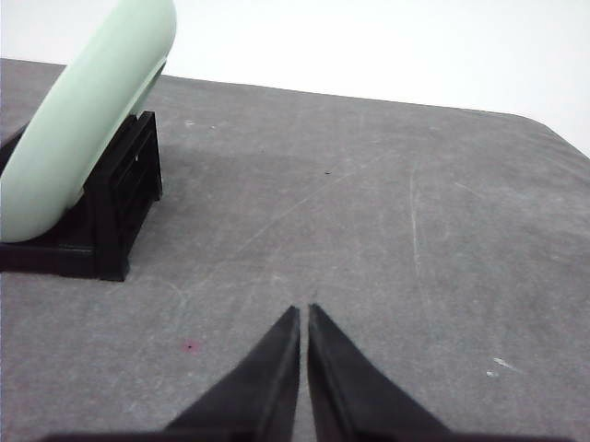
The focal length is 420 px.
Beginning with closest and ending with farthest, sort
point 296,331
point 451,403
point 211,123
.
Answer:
point 296,331 < point 451,403 < point 211,123

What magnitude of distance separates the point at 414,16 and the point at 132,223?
1.709 feet

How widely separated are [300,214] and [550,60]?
0.518 metres

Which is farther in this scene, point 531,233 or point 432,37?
point 432,37

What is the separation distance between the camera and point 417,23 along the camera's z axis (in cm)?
62.3

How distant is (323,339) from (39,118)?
17.5cm

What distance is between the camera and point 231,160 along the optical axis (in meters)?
0.454

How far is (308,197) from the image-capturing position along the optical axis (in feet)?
1.336

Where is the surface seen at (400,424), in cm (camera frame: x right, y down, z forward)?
(1.6, 3.3, 6.7)

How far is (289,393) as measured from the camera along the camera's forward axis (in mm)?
88

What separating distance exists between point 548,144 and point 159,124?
0.544 meters

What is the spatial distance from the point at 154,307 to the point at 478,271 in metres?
0.249

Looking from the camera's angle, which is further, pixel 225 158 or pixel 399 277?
pixel 225 158

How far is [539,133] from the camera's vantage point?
0.652 m

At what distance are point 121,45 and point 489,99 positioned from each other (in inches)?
24.30

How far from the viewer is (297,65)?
661 mm

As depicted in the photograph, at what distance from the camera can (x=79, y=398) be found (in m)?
0.215

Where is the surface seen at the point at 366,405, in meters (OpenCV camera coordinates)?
(0.011, 0.032, 0.072)

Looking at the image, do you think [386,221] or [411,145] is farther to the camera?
[411,145]

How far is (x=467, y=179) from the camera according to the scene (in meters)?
0.479

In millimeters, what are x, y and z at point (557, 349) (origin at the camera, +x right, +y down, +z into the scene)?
(169, 87, 279)

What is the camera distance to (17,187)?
20.5cm

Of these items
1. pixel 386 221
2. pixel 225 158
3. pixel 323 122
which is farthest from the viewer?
pixel 323 122
